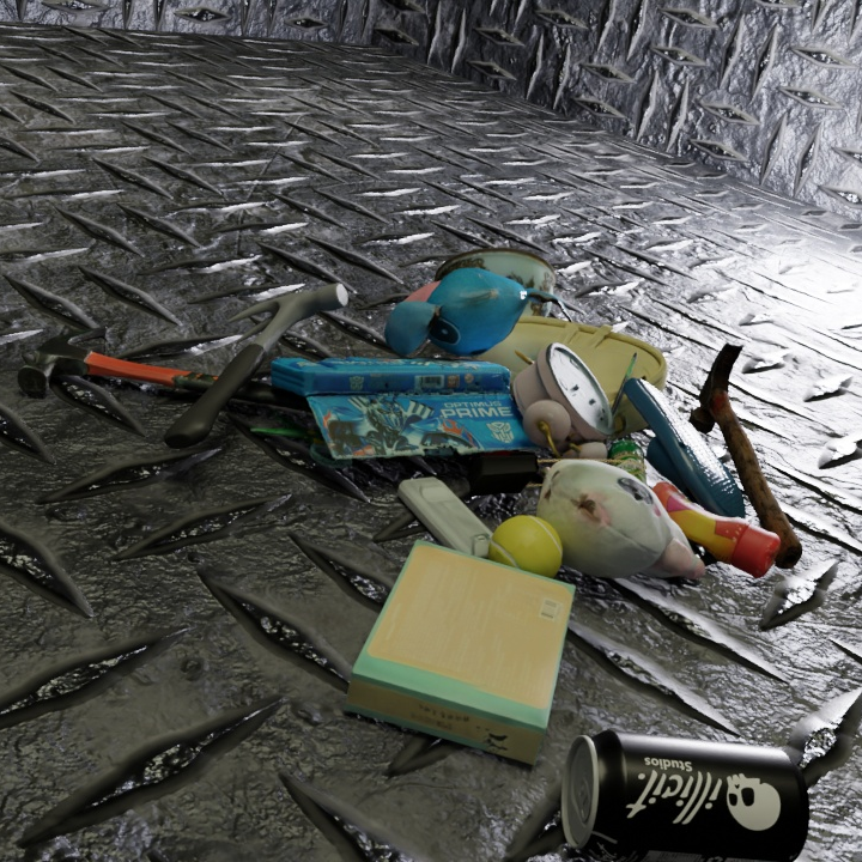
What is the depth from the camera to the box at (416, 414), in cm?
113.4
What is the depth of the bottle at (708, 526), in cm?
108.7
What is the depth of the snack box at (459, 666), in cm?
84.7
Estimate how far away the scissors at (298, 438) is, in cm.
111.1
